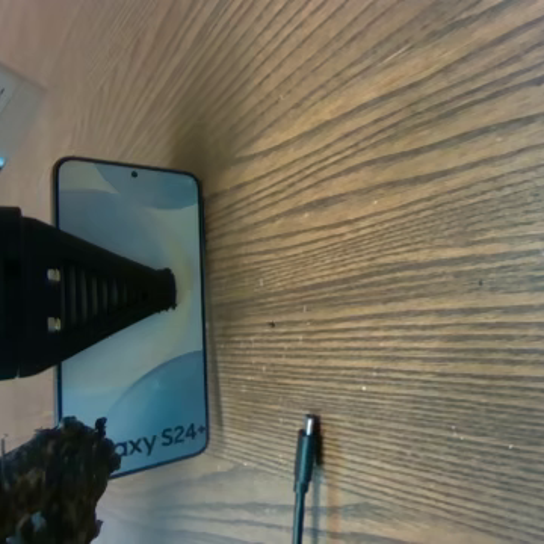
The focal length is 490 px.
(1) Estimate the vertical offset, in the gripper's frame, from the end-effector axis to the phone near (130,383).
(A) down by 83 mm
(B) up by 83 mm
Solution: A
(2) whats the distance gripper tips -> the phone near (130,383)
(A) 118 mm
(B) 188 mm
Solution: B
